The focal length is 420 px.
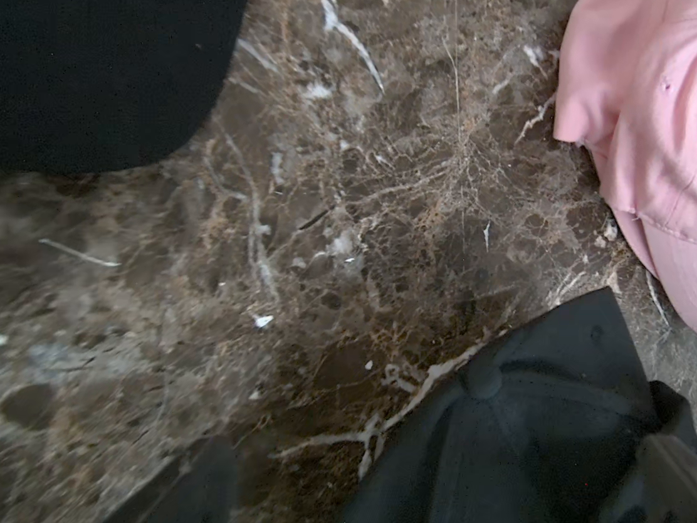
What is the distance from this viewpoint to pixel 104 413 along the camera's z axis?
0.20 metres

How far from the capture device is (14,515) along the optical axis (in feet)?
0.62

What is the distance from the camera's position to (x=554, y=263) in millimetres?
264

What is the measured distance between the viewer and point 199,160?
21.6 centimetres

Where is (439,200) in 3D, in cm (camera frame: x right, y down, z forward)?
(5.6, -3.4, 24.7)

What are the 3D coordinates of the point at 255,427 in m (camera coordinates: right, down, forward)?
(-0.039, 0.069, 0.212)

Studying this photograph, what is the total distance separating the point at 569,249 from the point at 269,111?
0.679 ft

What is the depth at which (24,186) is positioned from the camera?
0.20 m

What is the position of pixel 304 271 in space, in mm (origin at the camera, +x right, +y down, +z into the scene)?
(-20, 4, 223)

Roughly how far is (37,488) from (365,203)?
16.9 cm

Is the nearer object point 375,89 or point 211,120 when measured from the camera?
point 211,120

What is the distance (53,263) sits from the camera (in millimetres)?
199

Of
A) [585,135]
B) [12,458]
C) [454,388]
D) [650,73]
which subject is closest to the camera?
[454,388]

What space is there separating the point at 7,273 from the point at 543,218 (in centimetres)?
27.1

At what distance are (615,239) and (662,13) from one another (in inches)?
5.75

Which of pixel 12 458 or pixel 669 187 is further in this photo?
pixel 669 187

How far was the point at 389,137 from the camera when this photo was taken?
0.795 ft

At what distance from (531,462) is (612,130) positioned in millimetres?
211

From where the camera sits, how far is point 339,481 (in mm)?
218

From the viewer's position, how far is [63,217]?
0.20 m

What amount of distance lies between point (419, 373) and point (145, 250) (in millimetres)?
143

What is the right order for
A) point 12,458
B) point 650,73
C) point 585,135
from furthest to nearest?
point 585,135 → point 650,73 → point 12,458

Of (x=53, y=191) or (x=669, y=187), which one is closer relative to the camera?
(x=53, y=191)
